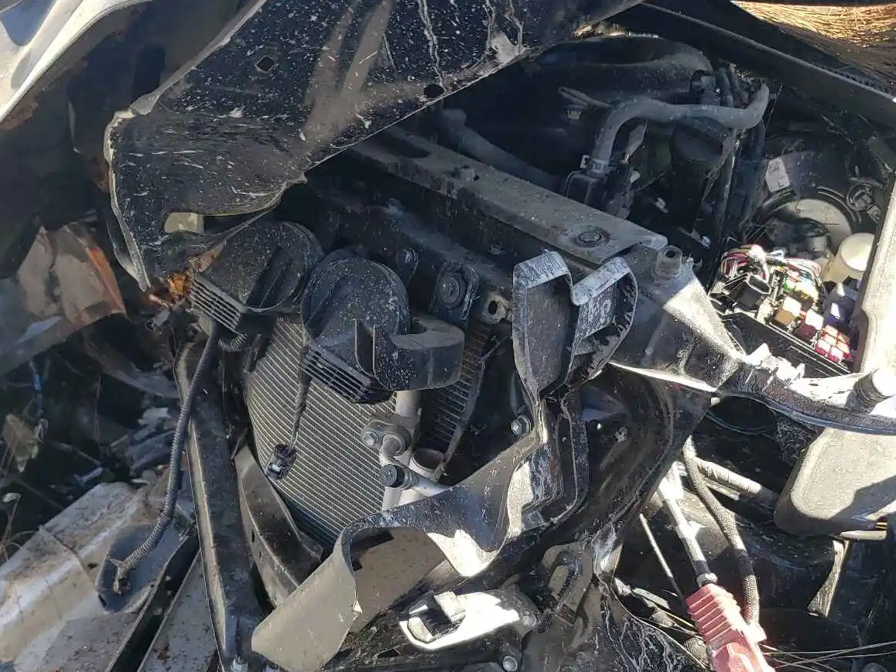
From the camera's viewpoint, the farther of the crumpled sheet metal at (39, 584) and the engine bay component at (741, 663) is the crumpled sheet metal.
